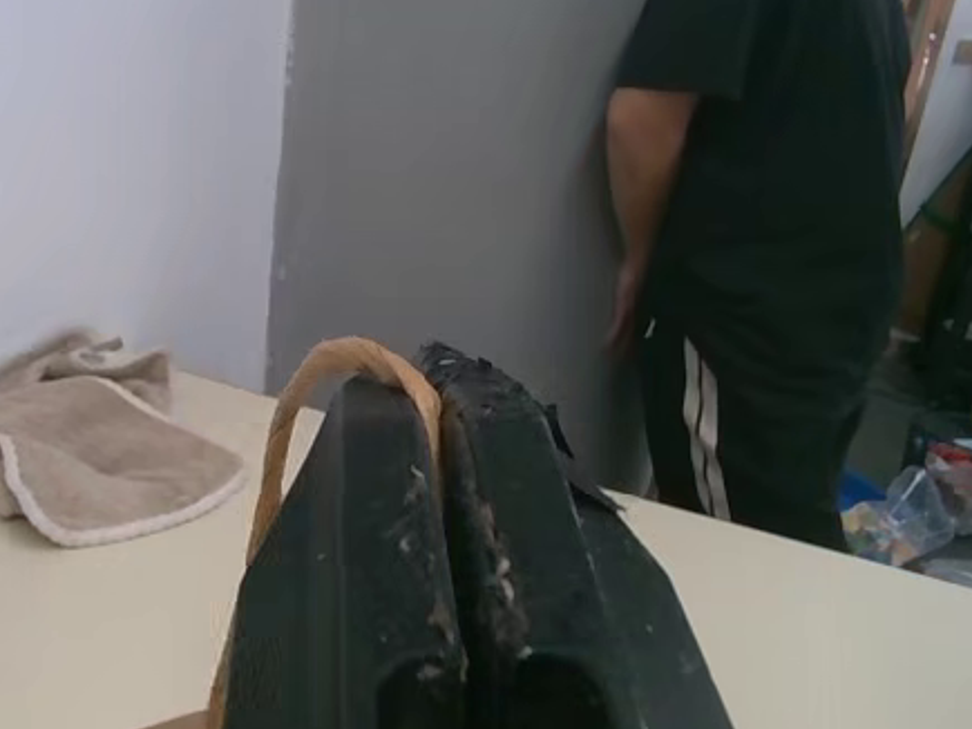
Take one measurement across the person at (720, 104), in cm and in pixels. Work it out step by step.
Real span ≈ 29.5 cm
Edge pixels: (616, 76), (900, 154)
Apparent span = √((900 − 616)² + (154 − 76)²) = 295 px
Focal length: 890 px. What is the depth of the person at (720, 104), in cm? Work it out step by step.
Depth = focal length × real span / apparent span = 890 × 29.5 / 295 = 89.0 cm
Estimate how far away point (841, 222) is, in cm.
87.6
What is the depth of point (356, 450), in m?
0.073
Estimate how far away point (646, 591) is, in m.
0.065
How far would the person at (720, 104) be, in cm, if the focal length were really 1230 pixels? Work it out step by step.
Depth = focal length × real span / apparent span = 1230 × 29.5 / 295 = 123.0 cm
